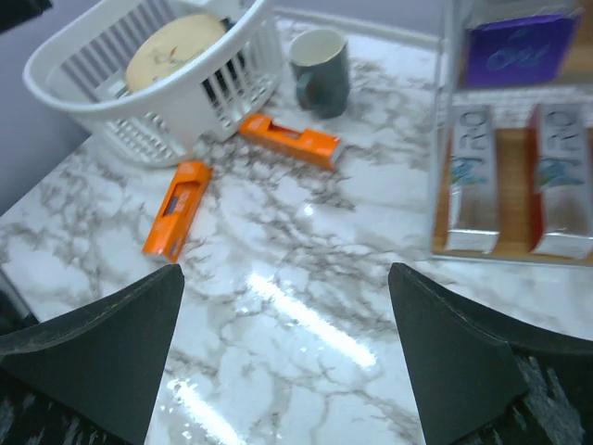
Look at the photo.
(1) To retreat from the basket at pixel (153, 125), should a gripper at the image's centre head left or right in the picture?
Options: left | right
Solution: right
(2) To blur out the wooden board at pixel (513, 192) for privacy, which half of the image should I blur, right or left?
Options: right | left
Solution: right
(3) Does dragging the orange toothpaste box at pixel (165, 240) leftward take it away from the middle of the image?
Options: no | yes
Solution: yes
